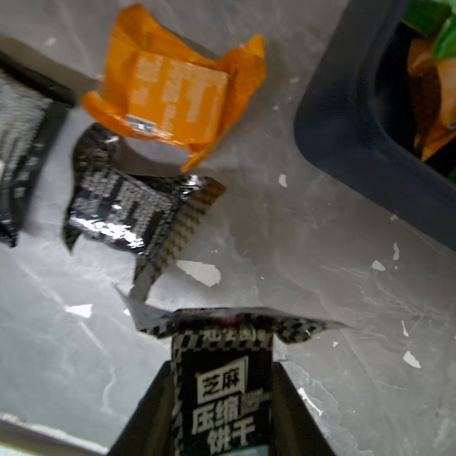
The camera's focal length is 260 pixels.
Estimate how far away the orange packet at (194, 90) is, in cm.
11.6
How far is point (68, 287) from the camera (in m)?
0.15
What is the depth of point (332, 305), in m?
0.17
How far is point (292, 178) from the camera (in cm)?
14.9
